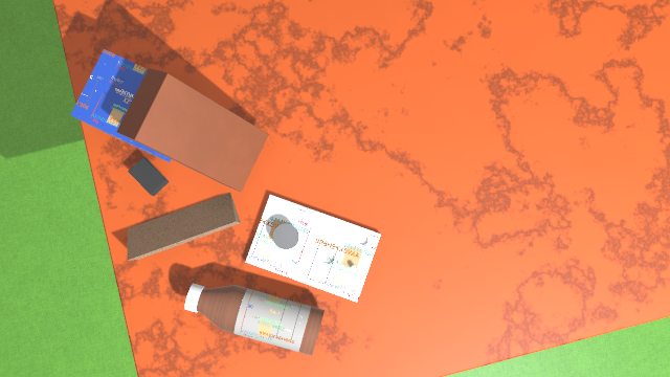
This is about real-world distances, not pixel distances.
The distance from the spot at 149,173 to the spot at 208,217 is 0.088 meters.
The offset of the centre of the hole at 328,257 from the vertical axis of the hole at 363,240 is 0.045 meters.
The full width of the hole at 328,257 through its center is 0.013 meters.
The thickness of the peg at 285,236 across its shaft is 0.029 meters.
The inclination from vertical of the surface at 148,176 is 90 deg.
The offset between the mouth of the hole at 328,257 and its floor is 0.003 meters.
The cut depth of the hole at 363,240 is 0.004 meters.
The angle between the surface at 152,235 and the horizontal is 48 deg.
